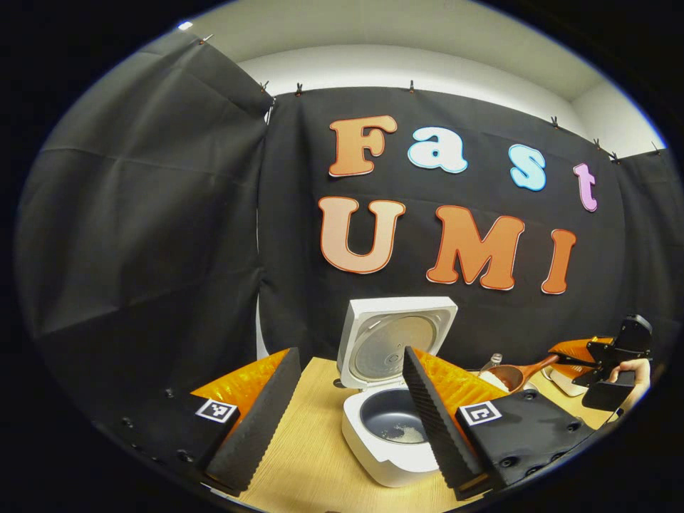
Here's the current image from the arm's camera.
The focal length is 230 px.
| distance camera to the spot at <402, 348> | 40.7 cm |
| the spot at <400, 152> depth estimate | 76.9 cm |
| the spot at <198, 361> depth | 56.6 cm |
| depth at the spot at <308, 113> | 85.3 cm |
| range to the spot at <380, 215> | 79.7 cm |
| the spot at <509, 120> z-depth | 62.4 cm |
